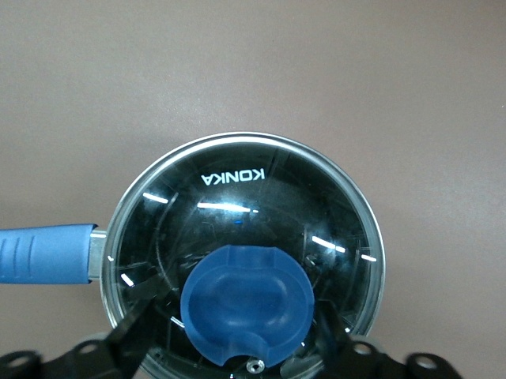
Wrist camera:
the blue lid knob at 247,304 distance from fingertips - 1.2 in.
